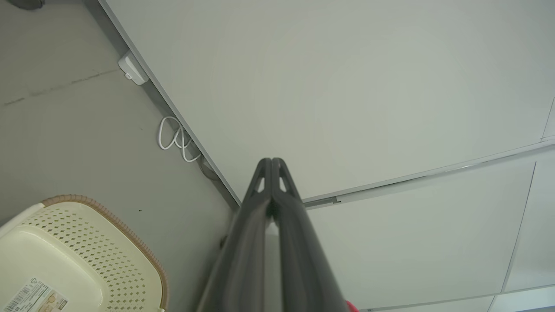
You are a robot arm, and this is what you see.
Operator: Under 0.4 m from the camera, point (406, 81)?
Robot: no
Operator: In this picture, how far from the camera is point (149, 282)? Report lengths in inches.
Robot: 16.2 in
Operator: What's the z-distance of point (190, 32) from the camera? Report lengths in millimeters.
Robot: 591 mm
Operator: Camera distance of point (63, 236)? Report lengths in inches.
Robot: 14.4 in
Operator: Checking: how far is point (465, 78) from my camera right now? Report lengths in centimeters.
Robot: 60.5 cm
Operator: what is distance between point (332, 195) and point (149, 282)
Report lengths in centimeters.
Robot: 69.4 cm
